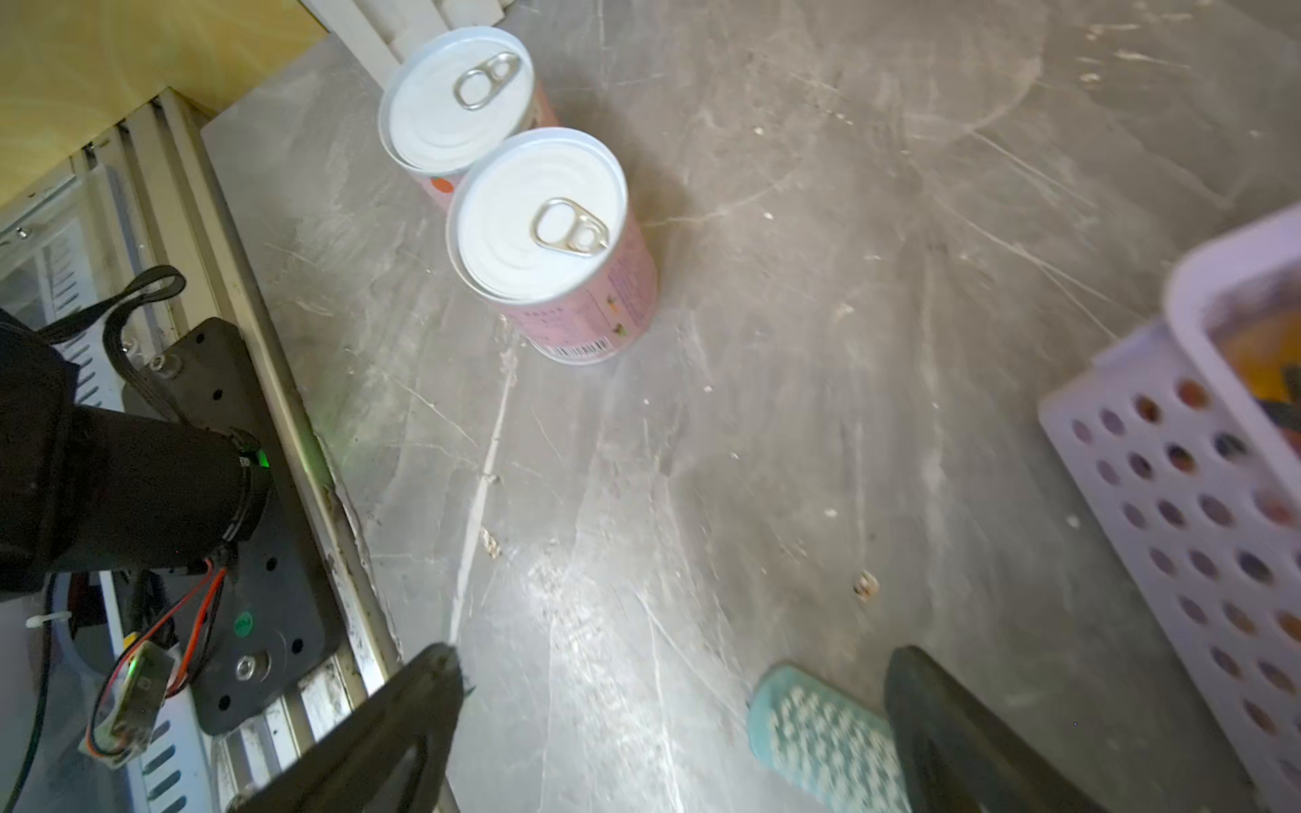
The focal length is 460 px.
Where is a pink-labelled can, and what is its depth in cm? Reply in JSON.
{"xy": [549, 252], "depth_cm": 18.0}
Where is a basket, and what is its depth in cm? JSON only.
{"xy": [1176, 455], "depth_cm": 12.6}
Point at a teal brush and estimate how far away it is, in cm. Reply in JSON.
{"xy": [820, 738], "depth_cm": 16.8}
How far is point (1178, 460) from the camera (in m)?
0.125
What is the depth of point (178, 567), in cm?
21.5
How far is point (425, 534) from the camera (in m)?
0.225
